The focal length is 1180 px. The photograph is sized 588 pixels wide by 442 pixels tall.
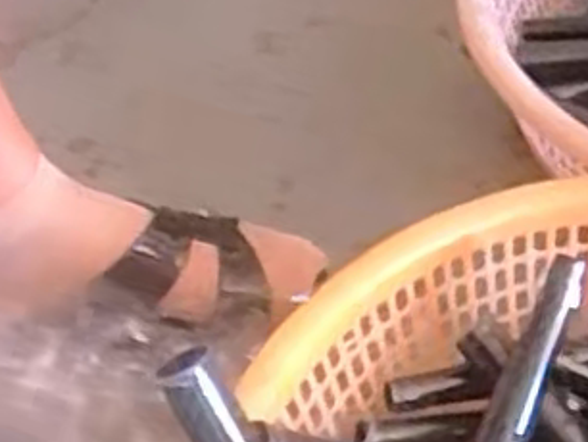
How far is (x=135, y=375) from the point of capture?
623 mm

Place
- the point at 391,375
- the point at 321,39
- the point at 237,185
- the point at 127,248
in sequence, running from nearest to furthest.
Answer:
the point at 391,375, the point at 127,248, the point at 237,185, the point at 321,39

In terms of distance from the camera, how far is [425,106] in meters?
0.822

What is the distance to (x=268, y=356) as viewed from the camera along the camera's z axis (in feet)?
1.711

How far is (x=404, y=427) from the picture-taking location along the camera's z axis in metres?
0.566

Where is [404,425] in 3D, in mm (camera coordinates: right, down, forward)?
(53, 99, 566)

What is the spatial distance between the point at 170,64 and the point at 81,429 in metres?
0.346

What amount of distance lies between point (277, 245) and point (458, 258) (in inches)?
6.04

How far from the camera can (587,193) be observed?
57.5 cm

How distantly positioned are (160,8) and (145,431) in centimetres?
41.7

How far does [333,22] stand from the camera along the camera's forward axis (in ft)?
2.944

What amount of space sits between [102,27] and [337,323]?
0.454 metres

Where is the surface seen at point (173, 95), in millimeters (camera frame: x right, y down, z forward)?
(-85, -90, 853)

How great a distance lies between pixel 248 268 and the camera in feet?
2.260

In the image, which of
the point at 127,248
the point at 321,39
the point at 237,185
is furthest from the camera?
the point at 321,39

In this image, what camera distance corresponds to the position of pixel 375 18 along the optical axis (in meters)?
0.897

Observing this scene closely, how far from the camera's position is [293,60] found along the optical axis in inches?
34.42

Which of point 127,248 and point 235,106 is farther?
point 235,106

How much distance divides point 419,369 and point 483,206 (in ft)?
0.285

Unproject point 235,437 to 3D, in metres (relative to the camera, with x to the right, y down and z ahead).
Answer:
(-0.022, 0.083, 0.458)

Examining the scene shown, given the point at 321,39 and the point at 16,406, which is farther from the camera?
the point at 321,39

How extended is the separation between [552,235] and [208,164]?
287 millimetres

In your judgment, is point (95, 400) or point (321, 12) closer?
point (95, 400)
